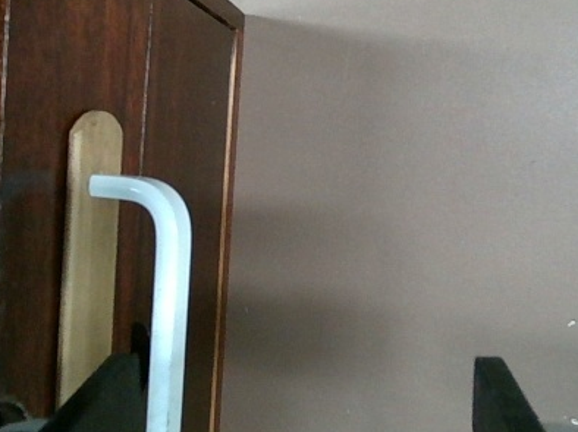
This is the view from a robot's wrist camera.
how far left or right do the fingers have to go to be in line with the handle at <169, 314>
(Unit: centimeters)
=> 4.5 centimeters to the left
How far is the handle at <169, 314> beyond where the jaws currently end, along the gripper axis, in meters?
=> approximately 0.018 meters
